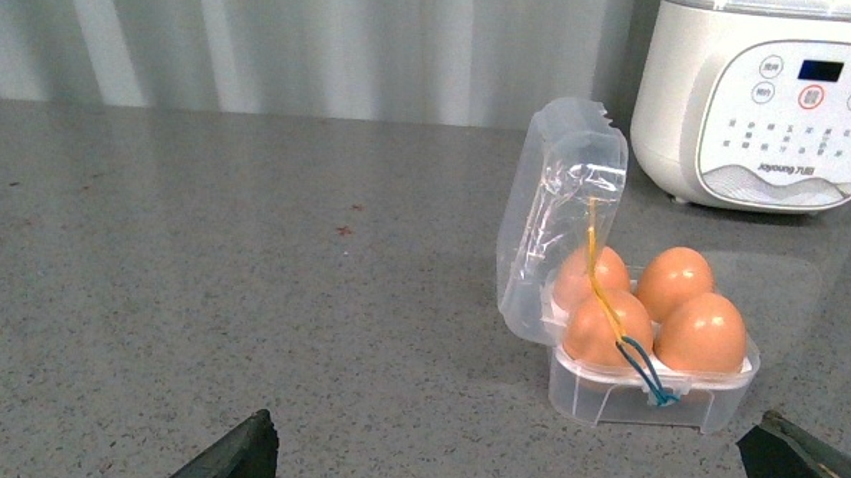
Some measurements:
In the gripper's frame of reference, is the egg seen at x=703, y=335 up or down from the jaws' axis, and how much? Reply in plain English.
You'd move 67 mm down.
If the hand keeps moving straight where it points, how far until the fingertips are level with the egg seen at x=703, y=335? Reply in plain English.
Still 138 mm.
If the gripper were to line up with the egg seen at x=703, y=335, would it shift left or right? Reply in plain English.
Right, judging by the image.
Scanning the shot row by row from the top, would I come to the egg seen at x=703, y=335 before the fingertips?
Yes.
